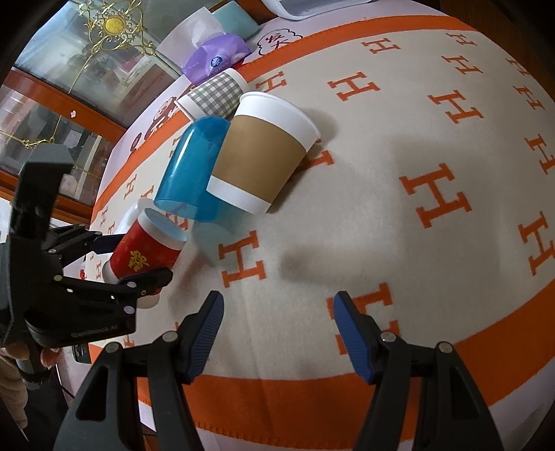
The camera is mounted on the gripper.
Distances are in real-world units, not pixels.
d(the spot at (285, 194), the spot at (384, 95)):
14.8 cm
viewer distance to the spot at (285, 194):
18.3 cm
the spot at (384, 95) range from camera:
15.9 cm
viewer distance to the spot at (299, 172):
18.2 cm
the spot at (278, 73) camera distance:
23.9 cm
